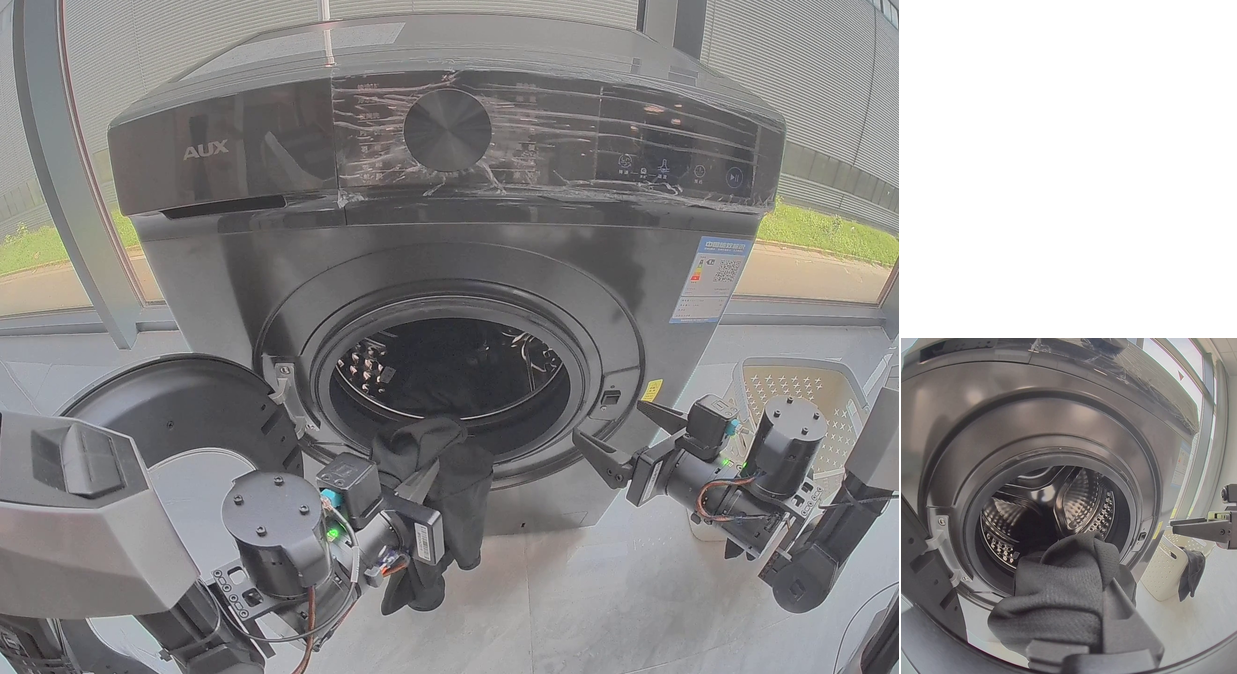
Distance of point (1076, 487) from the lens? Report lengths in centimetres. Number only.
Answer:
51.5
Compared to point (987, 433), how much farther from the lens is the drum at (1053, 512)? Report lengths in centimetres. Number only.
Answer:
38.0
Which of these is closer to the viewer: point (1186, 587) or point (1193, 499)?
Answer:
point (1186, 587)
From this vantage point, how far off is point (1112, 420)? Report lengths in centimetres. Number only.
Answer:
14.8
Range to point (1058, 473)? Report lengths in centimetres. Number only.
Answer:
44.8
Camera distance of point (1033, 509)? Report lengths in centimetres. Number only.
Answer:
48.0
